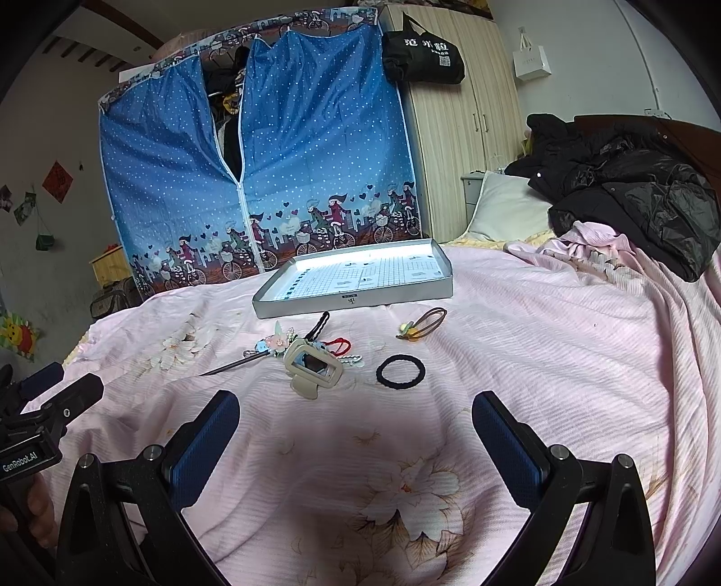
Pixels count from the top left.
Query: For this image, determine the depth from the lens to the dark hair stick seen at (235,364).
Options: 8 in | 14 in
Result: 14 in
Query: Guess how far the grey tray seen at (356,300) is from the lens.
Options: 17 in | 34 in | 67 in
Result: 17 in
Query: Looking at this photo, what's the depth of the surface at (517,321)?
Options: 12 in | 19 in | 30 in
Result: 12 in
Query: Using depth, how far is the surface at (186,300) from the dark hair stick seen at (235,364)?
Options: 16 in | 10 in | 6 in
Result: 16 in
